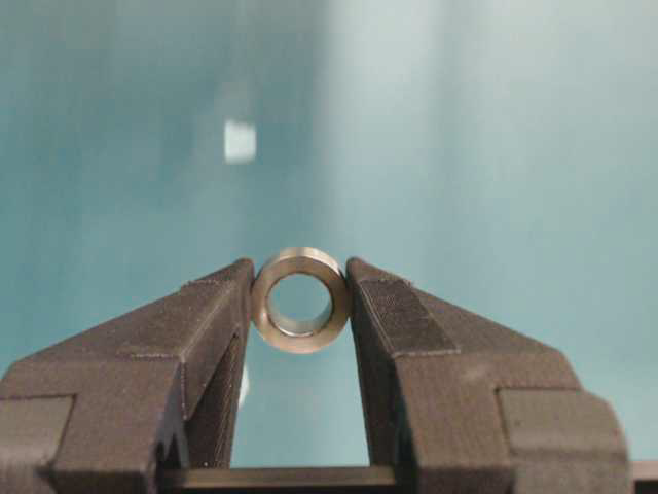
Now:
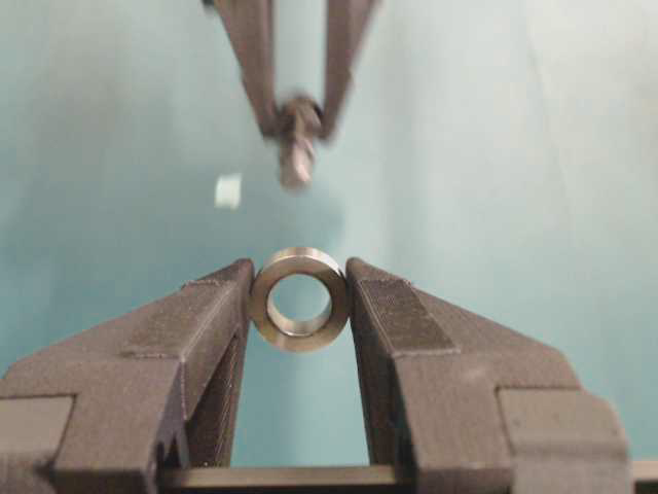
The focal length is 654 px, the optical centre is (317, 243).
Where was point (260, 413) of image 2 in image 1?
[290, 211]
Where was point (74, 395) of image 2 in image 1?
on the gripper
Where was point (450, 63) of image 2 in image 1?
out of view
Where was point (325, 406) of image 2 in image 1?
[364, 204]
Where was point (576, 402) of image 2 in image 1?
on the gripper
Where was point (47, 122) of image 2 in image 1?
out of view
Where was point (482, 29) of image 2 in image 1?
out of view
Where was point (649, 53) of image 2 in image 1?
out of view
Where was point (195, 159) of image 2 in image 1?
out of view
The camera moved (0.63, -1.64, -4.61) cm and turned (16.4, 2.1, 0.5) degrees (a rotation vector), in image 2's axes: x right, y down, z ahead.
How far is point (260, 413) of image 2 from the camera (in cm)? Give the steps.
Match in image 1: (290, 211)
Lens distortion: small
With the camera's turn undone = (290, 211) rotated by (-16.4, -2.1, -0.5) degrees = (265, 402)
Shift in y = 402 − 413 = -11 px
Pixels from centre = 402 − 243 = 159 px
Depth = (focal length × move down − pixels from centre × move ahead) ÷ shift = (654 × (-1.64) − 159 × (-4.61)) ÷ (-11) = (-1072.56 − (-732.99)) ÷ (-11) = -339.57 ÷ (-11) = 30.9 cm
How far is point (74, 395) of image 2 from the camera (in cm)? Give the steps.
Match in image 1: it moves with the camera, so can't triangulate
Depth by eye ≈ 7.5 cm
